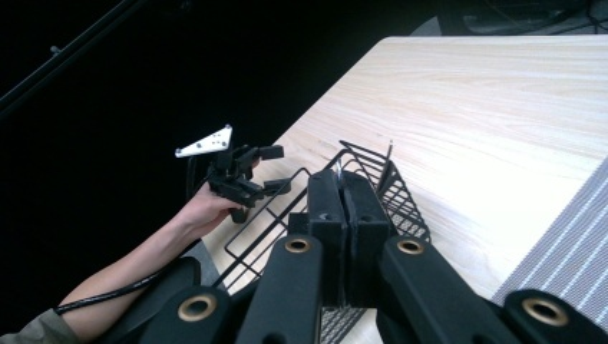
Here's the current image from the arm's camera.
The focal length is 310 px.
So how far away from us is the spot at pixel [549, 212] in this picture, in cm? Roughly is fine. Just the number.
31
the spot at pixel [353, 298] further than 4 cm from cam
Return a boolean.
True
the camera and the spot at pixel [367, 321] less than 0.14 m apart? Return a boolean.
False
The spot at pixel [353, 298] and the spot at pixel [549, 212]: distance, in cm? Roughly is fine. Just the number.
32
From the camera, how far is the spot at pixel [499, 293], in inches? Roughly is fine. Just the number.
11
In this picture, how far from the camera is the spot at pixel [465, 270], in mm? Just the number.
314
